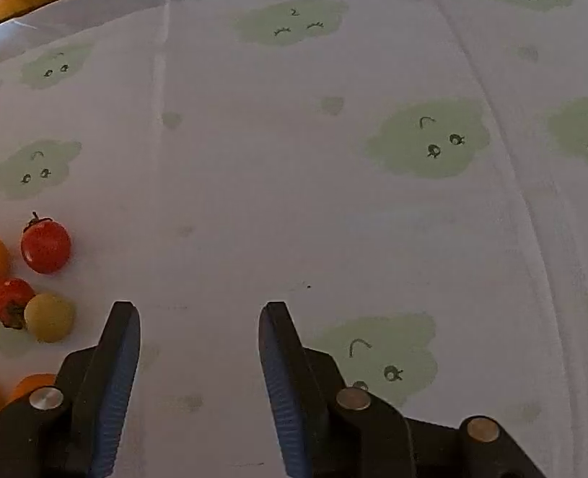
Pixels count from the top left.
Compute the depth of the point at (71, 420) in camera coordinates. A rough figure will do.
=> I'd estimate 7 cm.
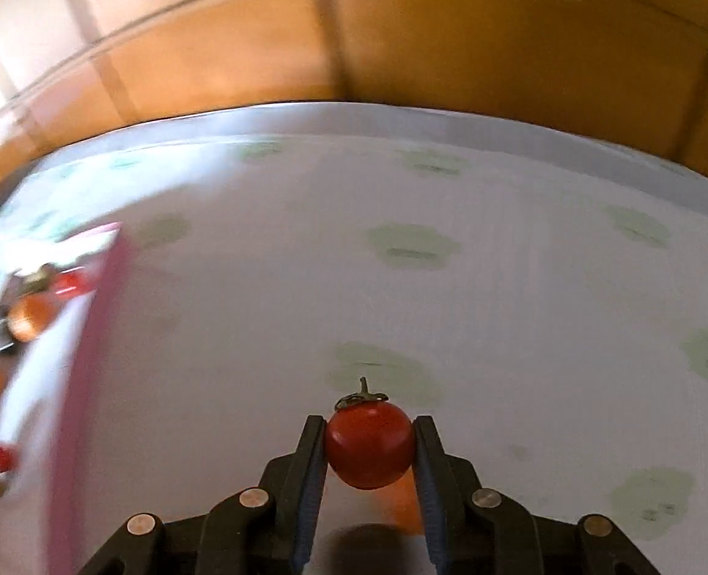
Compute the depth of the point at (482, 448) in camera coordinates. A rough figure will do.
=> I'd estimate 17 cm.
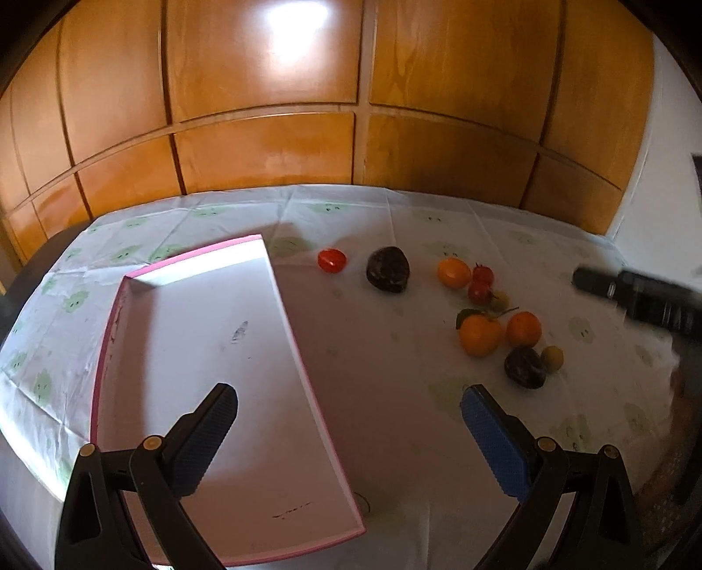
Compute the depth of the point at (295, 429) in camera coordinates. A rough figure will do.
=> I'd estimate 18 cm.
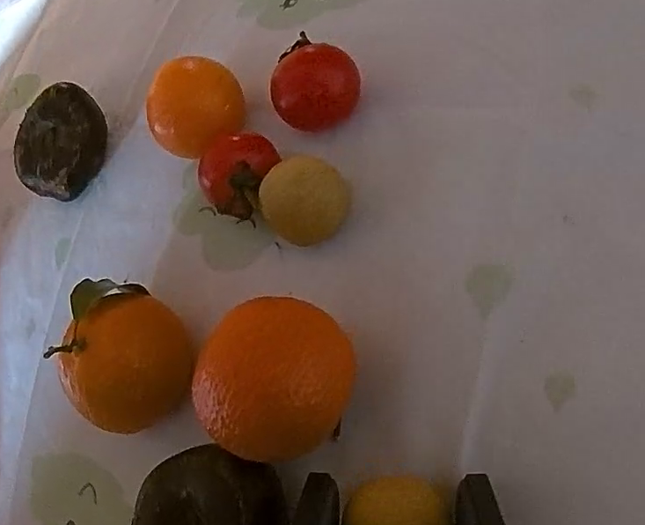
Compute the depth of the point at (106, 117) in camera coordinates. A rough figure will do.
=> I'd estimate 23 cm.
